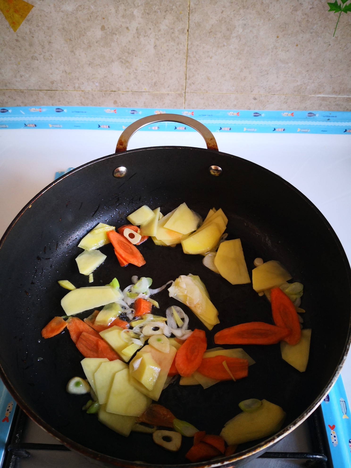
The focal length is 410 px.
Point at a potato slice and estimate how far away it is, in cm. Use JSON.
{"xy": [253, 424], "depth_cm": 32.5}
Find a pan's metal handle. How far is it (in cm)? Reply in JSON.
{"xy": [166, 118], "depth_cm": 41.0}
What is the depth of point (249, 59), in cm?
45.7
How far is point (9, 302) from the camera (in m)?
0.38
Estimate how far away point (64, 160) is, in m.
0.51
